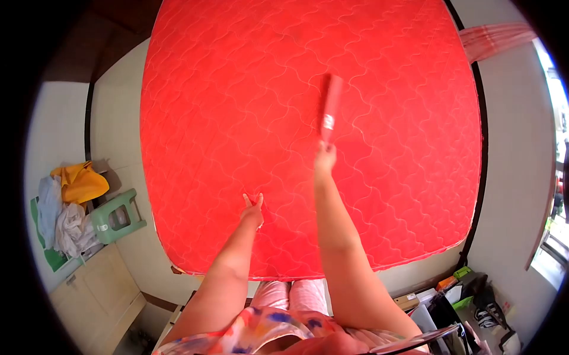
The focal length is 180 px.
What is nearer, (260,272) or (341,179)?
(341,179)

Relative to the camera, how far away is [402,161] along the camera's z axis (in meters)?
0.664

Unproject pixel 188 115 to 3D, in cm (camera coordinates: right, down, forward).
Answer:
(-45.4, -27.7, 59.7)

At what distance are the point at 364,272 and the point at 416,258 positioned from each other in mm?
748

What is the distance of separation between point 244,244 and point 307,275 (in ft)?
1.630

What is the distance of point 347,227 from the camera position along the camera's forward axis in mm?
393

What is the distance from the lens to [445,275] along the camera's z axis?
120.7 centimetres

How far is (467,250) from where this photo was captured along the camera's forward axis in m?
1.164

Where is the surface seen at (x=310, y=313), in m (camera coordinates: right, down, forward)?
(0.020, 0.269, 0.306)

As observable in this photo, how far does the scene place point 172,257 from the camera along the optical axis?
75.3 centimetres

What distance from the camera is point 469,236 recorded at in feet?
3.842

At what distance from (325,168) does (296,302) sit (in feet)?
1.766

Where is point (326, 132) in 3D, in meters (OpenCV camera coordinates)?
(0.081, -0.165, 0.572)

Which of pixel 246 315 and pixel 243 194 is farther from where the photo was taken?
pixel 243 194

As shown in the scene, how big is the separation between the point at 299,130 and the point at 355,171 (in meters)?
0.259

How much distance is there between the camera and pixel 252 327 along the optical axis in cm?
23.7

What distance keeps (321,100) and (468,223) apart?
3.624ft

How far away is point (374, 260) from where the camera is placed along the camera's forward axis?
765 mm

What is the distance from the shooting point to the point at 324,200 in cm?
44.7

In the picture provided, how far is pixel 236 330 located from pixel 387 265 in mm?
814
